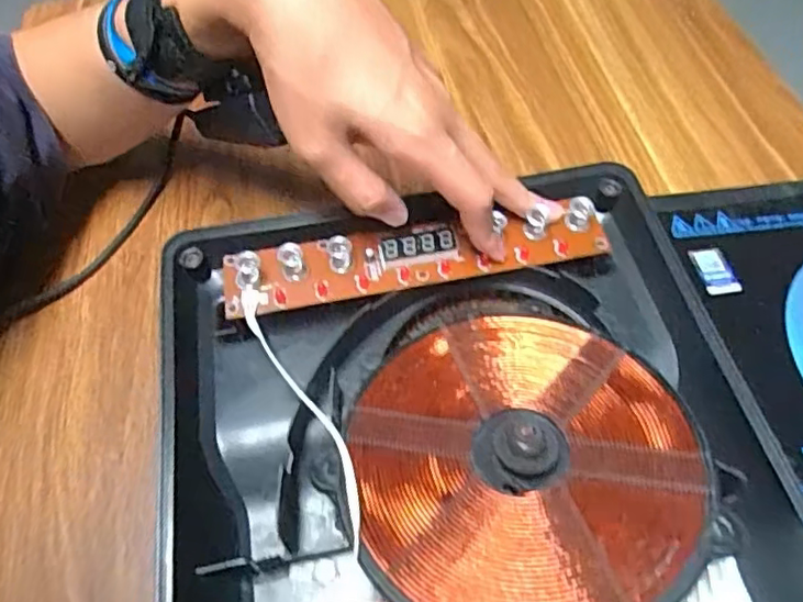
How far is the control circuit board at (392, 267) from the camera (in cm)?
35.7
